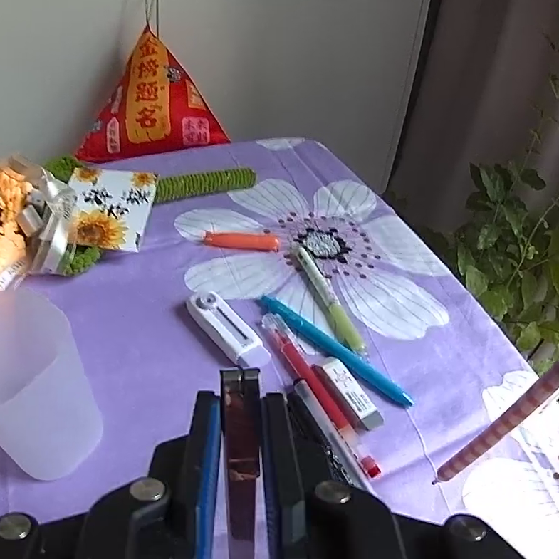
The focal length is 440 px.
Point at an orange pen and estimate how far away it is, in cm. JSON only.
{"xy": [243, 241], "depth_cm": 39.1}
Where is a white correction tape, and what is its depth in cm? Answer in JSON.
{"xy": [227, 328], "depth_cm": 31.2}
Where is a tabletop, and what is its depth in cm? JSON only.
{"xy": [137, 373], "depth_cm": 29.6}
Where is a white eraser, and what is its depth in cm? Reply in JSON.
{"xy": [350, 392], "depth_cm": 28.4}
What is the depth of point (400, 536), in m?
0.065
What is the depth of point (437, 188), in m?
0.909
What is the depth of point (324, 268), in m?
0.386
